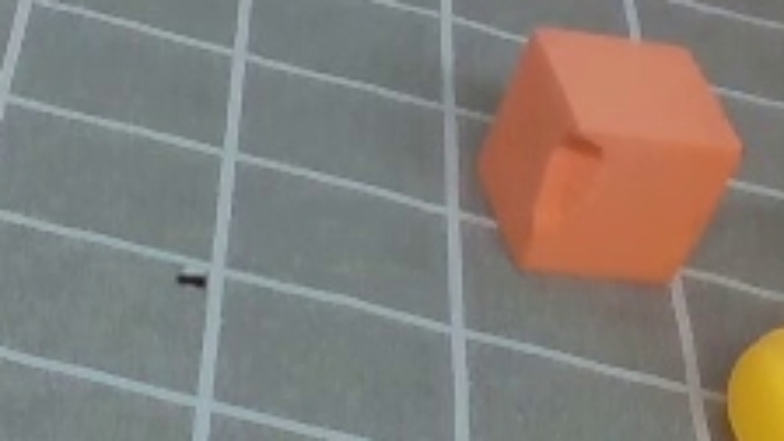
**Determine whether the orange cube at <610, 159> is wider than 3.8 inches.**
No.

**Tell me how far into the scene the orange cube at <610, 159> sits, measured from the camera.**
43.2 centimetres.

